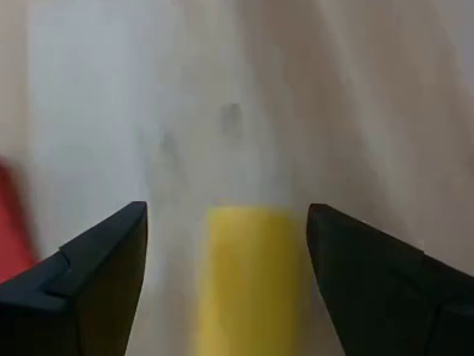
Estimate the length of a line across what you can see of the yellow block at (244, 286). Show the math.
Actual size ≈ 3.0 cm
Edges: (200, 285), (301, 289)
Apparent size = sqrt((301 - 200)^2 + (289 - 285)^2) = 101 px
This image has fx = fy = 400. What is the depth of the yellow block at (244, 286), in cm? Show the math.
Depth = focal length * actual size / apparent size = 400 * 3.0 / 101 = 11.9 cm
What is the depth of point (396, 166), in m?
0.148
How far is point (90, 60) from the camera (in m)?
0.169
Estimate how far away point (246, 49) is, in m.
0.168
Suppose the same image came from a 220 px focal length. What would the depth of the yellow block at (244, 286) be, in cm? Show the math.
Depth = focal length * actual size / apparent size = 220 * 3.0 / 101 = 6.5 cm
